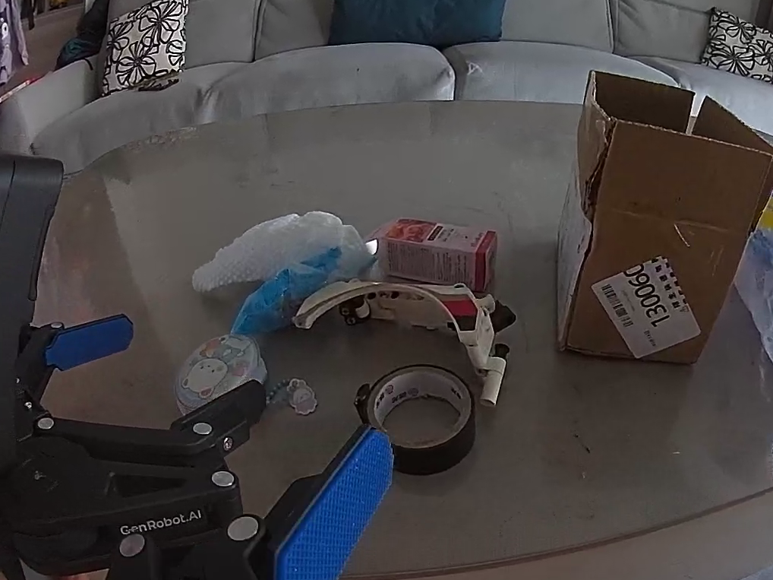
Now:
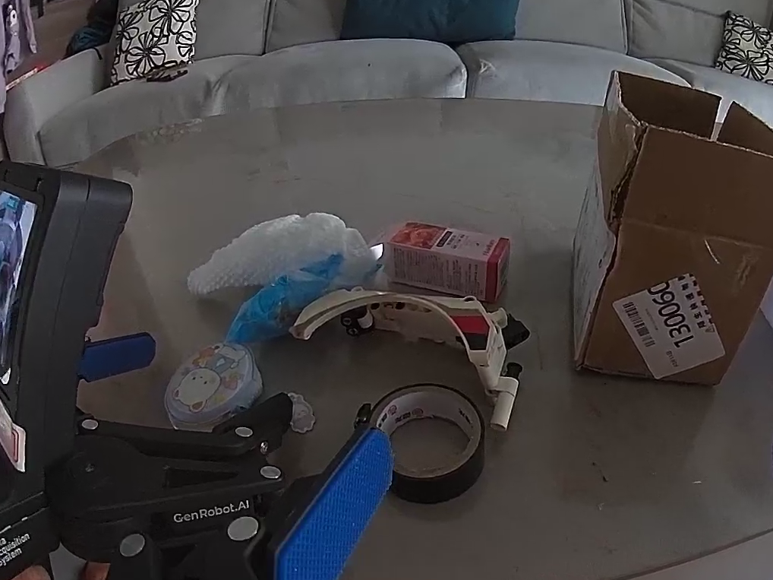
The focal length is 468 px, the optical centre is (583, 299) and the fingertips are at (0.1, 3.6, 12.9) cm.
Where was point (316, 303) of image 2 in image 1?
[316, 294]
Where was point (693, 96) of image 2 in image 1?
[667, 92]
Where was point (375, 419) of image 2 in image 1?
[373, 399]
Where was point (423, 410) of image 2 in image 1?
[417, 390]
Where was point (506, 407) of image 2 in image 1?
[494, 384]
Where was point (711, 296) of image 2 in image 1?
[684, 278]
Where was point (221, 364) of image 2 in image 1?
[227, 353]
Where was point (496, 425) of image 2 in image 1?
[486, 400]
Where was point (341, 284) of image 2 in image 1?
[339, 276]
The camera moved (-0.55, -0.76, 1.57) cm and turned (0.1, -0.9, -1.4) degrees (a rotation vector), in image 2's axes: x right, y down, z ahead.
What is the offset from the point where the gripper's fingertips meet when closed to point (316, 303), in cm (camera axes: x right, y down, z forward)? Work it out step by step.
Match in image 1: (316, 294)
Lens distortion: too large to triangulate
Depth ≈ 20.3 cm
Right of the camera ≈ -13.1 cm
Down from the camera ≈ 0.2 cm
Offset = (right, down, depth) - fingertips = (-13.1, 0.2, 20.3) - (0.1, 3.6, 12.9) = (-13.2, -3.4, 7.4) cm
Would closing now pinch that exact spot? no
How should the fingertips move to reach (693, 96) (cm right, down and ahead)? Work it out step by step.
Match in image 1: (667, 92)
Lens distortion: too large to triangulate
Depth ≈ 27.4 cm
Right of the camera ≈ 7.1 cm
Down from the camera ≈ -13.0 cm
Offset = (right, down, depth) - fingertips = (7.1, -13.0, 27.4) - (0.1, 3.6, 12.9) = (7.0, -16.6, 14.5) cm
Would closing now pinch that exact spot? no
